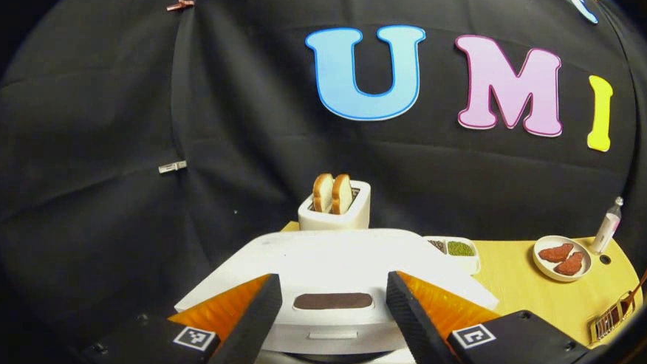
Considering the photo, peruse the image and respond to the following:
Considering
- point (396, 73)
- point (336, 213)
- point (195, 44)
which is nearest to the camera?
point (336, 213)

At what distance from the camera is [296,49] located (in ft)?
1.875

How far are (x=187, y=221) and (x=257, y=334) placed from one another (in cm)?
87.1

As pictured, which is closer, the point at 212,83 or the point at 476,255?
the point at 476,255

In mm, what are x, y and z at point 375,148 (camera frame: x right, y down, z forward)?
(141, -104, 620)

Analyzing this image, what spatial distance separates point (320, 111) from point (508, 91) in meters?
0.538

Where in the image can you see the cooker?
(334,277)

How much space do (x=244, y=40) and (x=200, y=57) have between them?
0.631 ft

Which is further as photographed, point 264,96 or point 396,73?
point 264,96

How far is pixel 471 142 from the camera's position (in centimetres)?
53.1

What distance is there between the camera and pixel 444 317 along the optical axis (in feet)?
0.284

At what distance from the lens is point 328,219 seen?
0.449 meters

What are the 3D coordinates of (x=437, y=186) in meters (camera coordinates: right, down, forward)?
(0.318, 0.015, 0.604)

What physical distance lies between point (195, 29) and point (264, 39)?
32.6 centimetres

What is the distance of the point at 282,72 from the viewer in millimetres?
611

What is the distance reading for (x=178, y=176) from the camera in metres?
0.757

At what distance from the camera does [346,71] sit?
0.563m

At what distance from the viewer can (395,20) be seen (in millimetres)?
465
